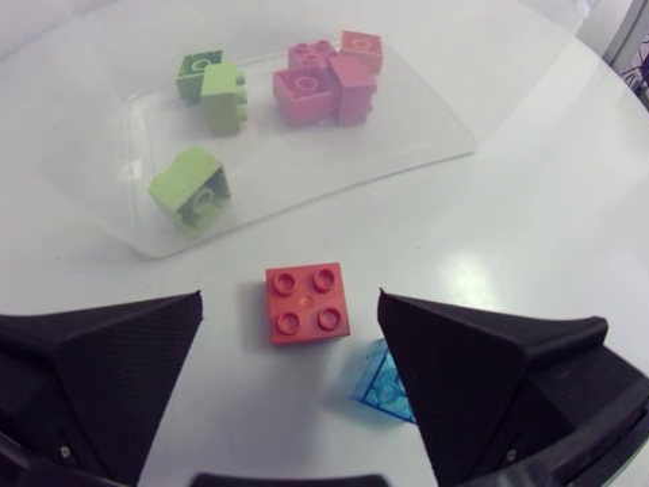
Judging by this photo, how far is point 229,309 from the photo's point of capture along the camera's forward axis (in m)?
0.14

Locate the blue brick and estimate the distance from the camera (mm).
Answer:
(383, 386), 112 mm

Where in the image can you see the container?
(327, 149)

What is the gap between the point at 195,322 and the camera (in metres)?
0.10

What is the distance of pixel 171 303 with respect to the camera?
0.08 metres

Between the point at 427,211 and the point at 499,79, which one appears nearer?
the point at 499,79

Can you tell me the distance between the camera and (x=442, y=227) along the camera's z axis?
164 millimetres

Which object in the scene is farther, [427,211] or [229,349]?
[427,211]

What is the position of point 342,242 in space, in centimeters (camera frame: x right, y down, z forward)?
(0.9, 0.0, 15.4)

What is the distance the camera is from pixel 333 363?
0.13 meters

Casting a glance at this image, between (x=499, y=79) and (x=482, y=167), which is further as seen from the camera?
(x=482, y=167)

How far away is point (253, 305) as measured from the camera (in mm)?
138

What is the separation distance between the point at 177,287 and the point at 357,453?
0.383 ft

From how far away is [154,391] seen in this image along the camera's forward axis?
6.7cm

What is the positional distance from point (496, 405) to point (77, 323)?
8.8 centimetres

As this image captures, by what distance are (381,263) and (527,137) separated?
0.18 meters

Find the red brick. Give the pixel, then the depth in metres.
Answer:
[306,305], 0.121 metres

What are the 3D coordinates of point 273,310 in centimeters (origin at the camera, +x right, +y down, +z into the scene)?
(-2.0, 2.7, 11.9)

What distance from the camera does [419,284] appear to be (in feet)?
0.49

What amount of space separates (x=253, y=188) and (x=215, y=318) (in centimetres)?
6.7
